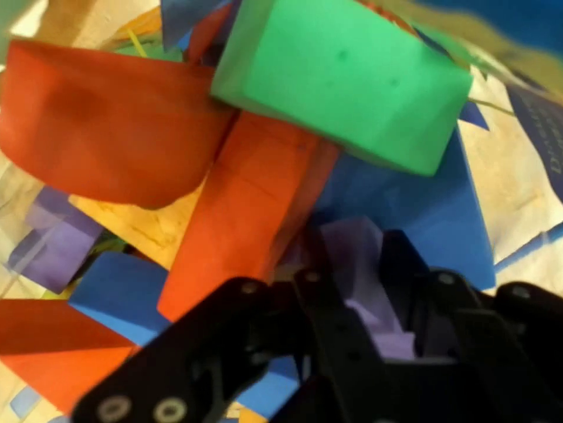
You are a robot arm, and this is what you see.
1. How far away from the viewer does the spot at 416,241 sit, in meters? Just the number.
0.172
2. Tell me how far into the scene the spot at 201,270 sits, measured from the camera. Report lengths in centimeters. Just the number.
16.7
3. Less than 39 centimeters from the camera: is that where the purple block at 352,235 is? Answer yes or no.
Yes.
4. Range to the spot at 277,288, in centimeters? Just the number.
12.9
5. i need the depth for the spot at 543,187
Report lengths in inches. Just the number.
13.6
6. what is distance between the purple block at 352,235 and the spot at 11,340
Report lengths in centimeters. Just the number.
16.9
